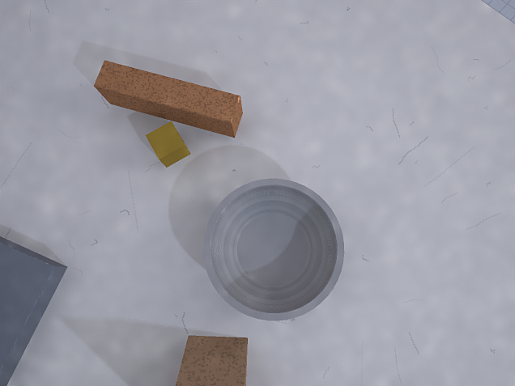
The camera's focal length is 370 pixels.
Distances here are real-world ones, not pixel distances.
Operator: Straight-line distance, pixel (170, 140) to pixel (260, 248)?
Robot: 3.9 inches
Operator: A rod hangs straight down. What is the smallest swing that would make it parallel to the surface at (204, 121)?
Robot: 0°
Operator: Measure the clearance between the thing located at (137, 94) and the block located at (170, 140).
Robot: 0.3 inches
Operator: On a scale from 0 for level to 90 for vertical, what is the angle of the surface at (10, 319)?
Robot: 0°
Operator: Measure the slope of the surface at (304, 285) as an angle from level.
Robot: 41°
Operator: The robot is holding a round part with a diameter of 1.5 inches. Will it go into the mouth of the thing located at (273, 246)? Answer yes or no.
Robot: yes
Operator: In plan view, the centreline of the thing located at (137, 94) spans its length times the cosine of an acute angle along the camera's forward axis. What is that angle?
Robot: 69°
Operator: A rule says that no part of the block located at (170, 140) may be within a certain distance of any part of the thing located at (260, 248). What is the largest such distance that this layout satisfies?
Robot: 2.0 inches
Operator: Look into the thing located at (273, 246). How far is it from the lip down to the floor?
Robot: 1.0 inches
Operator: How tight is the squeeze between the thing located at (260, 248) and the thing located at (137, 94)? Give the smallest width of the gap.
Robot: 1.8 inches
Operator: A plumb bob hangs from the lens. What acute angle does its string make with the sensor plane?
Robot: 78°
